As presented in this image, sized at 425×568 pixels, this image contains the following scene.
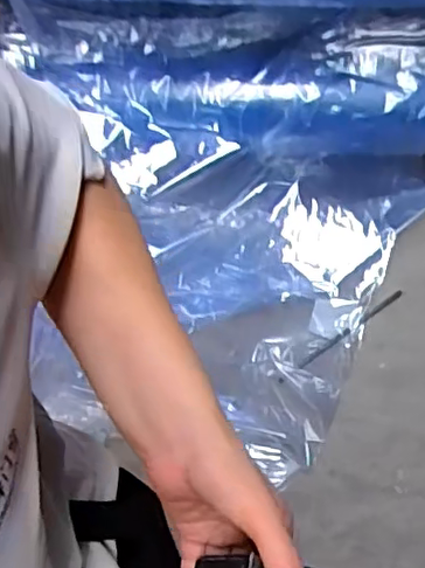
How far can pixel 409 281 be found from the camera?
1.77m

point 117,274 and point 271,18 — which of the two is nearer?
point 117,274

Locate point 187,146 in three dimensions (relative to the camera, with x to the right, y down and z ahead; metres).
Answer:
(-0.052, -0.301, 1.653)

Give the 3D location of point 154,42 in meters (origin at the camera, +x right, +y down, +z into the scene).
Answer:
(-0.125, -0.533, 1.696)

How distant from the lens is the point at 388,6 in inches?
59.78

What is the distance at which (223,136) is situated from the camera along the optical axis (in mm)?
1684

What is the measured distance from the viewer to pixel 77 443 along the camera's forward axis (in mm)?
583

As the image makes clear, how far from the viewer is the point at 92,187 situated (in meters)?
0.40

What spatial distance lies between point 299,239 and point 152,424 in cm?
139.6

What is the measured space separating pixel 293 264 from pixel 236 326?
21.3 centimetres

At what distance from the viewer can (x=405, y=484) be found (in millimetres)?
1471

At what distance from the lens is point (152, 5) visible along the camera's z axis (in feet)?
4.86

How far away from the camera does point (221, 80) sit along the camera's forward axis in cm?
171.6

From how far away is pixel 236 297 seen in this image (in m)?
1.70

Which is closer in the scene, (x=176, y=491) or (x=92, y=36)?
(x=176, y=491)

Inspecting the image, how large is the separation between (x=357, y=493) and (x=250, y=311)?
50.1cm

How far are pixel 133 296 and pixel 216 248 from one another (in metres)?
1.37

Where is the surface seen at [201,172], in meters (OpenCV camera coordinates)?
(-0.022, -0.259, 1.743)

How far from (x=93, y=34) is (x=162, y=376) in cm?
137.0

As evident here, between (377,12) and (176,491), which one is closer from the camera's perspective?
(176,491)

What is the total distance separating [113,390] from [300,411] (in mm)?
1222
